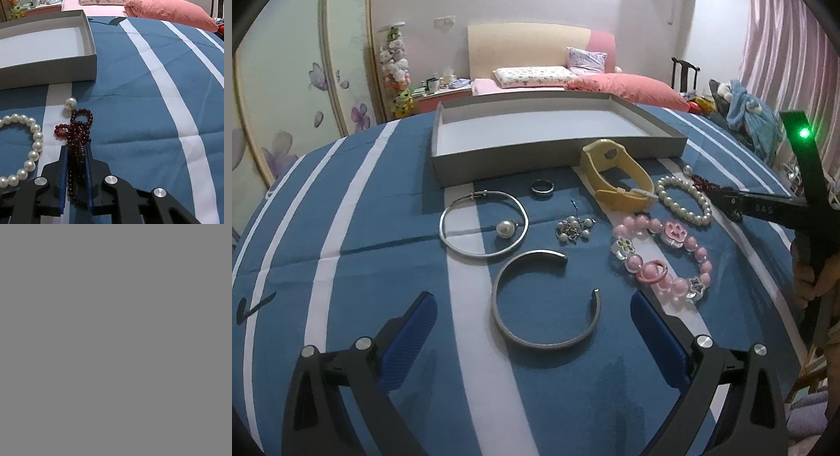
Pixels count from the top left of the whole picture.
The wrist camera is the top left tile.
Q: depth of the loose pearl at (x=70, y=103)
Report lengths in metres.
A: ~0.151 metres
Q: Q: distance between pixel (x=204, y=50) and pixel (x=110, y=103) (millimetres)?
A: ~281 millimetres
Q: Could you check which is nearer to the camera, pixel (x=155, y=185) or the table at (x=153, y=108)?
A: Pixel (x=155, y=185)
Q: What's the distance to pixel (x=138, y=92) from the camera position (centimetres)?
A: ~18.0 centimetres
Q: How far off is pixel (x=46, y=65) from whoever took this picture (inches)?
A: ~6.0 inches
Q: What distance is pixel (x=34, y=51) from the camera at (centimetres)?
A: ~22.2 centimetres
